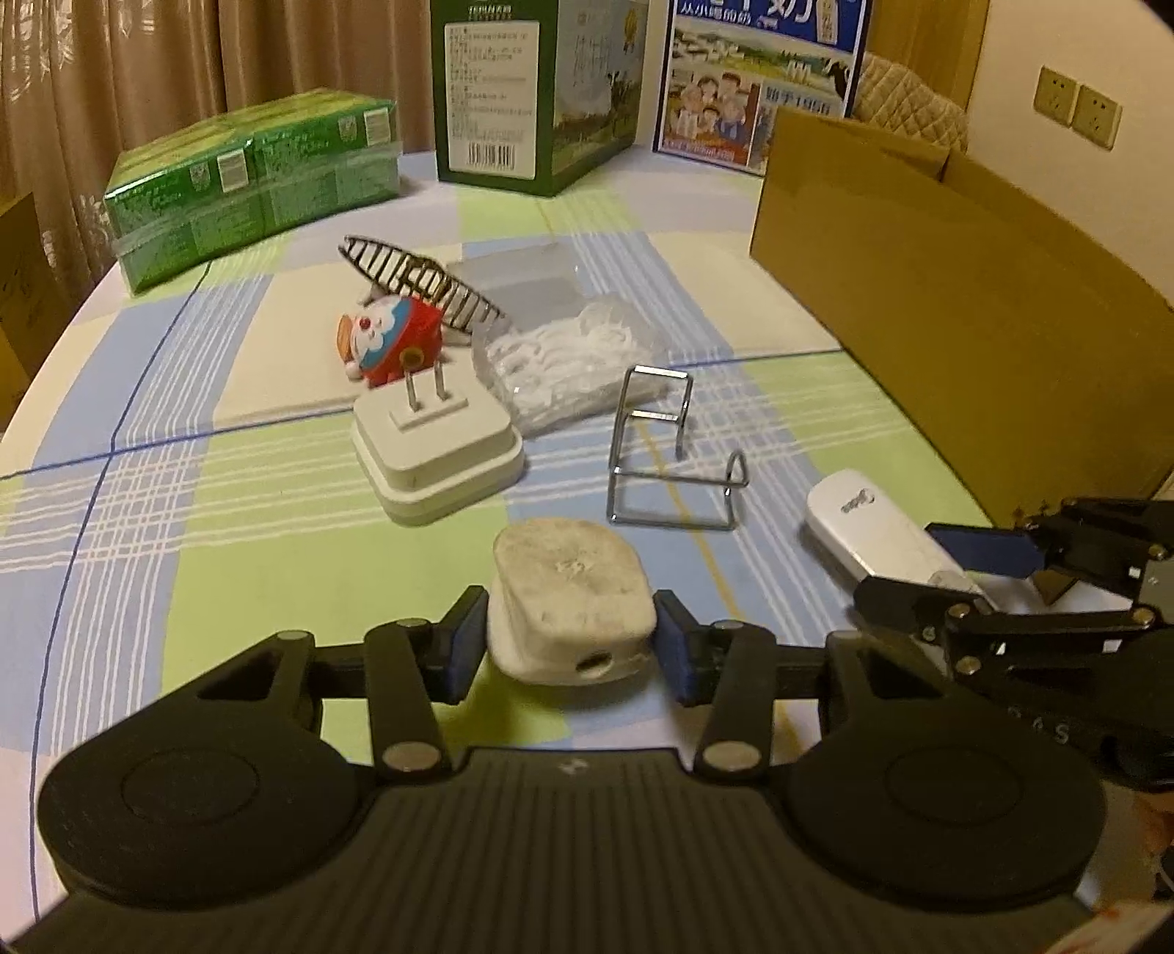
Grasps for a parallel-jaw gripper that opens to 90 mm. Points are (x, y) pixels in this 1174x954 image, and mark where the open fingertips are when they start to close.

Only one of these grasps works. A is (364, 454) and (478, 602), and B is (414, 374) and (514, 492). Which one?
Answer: B

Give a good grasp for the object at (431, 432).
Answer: [[342, 483], [514, 402]]

